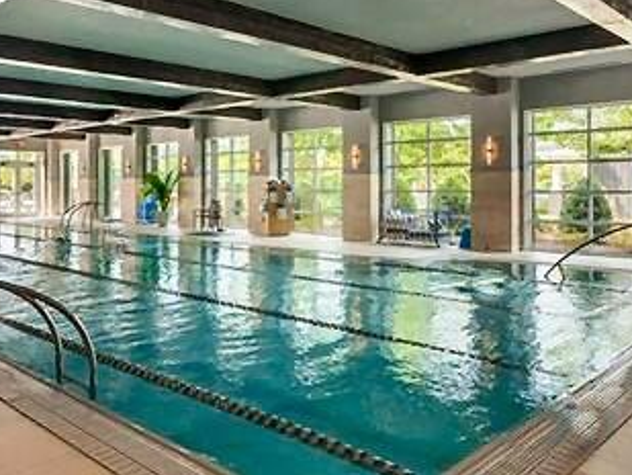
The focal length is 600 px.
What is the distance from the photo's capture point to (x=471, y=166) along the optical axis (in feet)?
36.3

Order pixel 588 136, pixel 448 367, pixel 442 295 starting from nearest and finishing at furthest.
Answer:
pixel 448 367 → pixel 442 295 → pixel 588 136

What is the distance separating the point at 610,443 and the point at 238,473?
1665 millimetres

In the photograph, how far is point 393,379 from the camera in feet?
13.4

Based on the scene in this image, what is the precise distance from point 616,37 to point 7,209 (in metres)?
20.8

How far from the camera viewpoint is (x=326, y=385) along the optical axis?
13.0ft

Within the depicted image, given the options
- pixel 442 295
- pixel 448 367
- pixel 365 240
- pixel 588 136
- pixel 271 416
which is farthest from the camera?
pixel 365 240

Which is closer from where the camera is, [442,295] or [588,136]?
[442,295]

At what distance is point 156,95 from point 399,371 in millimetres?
9327

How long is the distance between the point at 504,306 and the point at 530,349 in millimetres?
1578

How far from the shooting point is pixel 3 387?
3.26 metres

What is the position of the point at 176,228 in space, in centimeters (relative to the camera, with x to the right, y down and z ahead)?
(-381, -28, 1612)

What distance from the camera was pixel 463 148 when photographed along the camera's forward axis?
38.7ft

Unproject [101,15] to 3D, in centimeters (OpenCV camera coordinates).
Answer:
(-230, -238, 612)

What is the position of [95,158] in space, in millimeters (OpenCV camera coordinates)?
(-7369, -2639, 19334)

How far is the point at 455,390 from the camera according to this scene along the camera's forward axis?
12.9 ft

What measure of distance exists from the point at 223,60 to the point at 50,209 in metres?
16.1

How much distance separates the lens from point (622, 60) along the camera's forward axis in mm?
9096

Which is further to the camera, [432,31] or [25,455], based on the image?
[432,31]

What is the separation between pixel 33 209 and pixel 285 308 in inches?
773

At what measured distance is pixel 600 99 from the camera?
9.78m

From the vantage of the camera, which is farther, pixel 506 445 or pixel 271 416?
pixel 271 416

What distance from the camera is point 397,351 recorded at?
4.71 metres
